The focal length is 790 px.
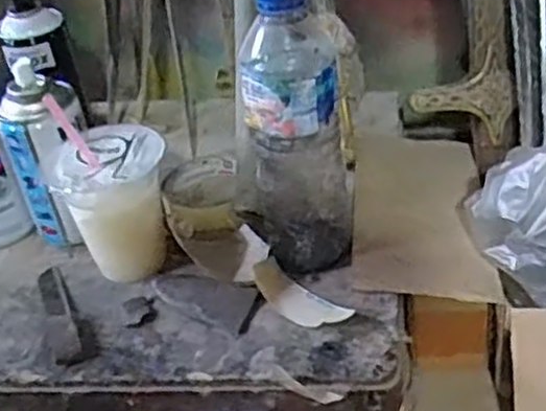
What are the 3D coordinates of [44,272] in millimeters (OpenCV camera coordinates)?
(-186, 55, 659)

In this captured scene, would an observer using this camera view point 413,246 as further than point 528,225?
Yes

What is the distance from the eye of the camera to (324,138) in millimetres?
555

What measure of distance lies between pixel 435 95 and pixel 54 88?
32.5 centimetres

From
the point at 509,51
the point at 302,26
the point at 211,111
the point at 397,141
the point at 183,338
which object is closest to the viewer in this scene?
the point at 302,26

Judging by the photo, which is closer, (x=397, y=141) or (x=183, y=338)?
(x=183, y=338)

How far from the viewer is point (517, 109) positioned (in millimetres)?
686

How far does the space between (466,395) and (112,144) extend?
0.349m

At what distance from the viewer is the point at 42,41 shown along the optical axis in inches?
30.39

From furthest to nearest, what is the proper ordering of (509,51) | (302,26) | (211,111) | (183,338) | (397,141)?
(211,111), (397,141), (509,51), (183,338), (302,26)

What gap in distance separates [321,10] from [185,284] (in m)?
0.257

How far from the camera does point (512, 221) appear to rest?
1.840ft

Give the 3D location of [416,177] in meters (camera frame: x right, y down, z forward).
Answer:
(0.131, -0.026, 0.716)

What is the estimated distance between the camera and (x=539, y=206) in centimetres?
54.6

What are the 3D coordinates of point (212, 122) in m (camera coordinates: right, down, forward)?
(-0.063, -0.087, 0.836)

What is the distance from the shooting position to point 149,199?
60.7 cm

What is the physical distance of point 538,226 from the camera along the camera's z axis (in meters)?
0.543

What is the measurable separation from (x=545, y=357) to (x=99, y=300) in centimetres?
33.8

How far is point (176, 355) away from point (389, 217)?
214 mm

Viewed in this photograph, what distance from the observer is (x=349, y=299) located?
0.584m

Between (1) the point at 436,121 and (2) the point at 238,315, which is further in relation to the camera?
(1) the point at 436,121

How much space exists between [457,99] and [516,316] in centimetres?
22.0

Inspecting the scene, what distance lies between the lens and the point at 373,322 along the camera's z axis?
21.76 inches
